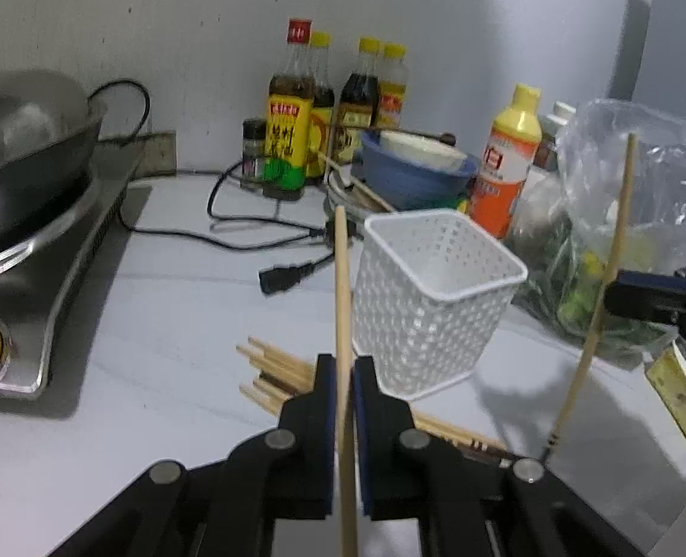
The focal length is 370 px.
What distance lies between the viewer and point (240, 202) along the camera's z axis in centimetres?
51.2

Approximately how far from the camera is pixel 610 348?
338 mm

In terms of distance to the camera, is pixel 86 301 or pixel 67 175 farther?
pixel 86 301

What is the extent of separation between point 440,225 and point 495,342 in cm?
14.1

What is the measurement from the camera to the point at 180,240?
1.378 feet

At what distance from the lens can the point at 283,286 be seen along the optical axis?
14.58 inches

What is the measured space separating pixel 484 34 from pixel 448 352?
0.61 meters

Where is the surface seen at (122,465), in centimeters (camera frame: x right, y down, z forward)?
(-15.5, 13.3, 20.2)

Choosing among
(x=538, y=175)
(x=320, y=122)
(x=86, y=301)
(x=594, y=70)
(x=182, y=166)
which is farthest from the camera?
(x=594, y=70)

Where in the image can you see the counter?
(43, 463)

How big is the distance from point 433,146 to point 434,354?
0.35 meters

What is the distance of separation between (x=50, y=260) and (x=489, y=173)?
42.2 centimetres

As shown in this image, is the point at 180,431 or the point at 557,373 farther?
the point at 557,373

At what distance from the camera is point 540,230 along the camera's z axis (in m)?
0.38

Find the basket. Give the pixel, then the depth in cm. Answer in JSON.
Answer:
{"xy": [435, 301], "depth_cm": 22.2}

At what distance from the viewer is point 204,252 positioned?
0.41 m

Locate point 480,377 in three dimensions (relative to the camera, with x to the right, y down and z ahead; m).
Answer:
(0.127, 0.092, 0.318)

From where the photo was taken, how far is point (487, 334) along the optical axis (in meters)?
0.28

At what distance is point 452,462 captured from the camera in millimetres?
73
